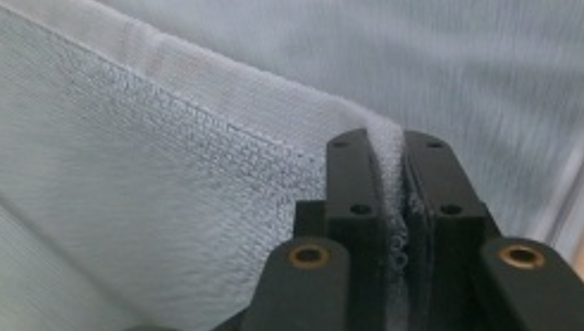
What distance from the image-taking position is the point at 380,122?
0.13m

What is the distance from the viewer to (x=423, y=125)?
0.19 metres

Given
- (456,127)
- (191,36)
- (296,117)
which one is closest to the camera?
(296,117)

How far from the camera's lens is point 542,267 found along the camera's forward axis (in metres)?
0.07

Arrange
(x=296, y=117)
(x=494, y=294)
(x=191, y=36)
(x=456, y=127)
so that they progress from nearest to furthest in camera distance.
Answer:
1. (x=494, y=294)
2. (x=296, y=117)
3. (x=456, y=127)
4. (x=191, y=36)

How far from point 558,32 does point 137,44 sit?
156mm

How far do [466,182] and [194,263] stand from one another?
4.19 inches

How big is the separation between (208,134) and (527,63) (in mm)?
119

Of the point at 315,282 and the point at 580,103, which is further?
the point at 580,103

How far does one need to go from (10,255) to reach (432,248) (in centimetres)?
18.3

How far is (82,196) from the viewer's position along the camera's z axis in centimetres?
19.8

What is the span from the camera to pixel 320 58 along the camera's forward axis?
0.728 ft

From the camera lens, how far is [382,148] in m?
0.12

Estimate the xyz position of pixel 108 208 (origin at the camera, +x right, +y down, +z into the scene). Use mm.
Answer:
(-65, 15, 192)

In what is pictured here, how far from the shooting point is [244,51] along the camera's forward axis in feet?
0.79

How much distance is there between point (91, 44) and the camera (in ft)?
0.65

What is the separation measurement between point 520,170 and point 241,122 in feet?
0.31

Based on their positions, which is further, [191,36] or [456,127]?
[191,36]

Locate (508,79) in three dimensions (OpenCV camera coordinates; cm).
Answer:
(8.1, -3.2, 18.6)

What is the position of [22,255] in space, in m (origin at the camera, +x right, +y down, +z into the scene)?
(-0.100, 0.034, 0.205)

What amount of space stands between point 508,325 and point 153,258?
5.47 inches

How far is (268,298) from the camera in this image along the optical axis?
0.06 m
